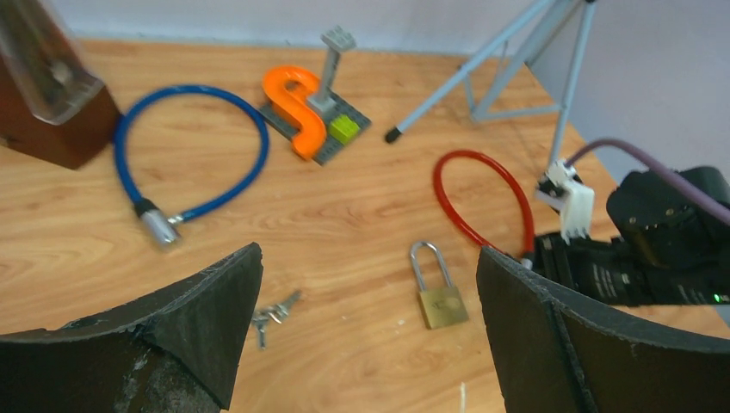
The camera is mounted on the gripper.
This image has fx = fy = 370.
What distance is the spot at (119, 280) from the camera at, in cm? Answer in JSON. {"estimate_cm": 36.5}
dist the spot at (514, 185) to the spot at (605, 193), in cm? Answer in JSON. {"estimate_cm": 23.0}
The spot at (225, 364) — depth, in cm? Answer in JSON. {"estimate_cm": 11.2}
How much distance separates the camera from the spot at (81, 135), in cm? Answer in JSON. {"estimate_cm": 39.3}
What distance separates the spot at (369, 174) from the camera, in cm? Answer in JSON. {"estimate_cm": 54.8}
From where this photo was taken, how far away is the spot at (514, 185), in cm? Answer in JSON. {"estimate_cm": 63.6}
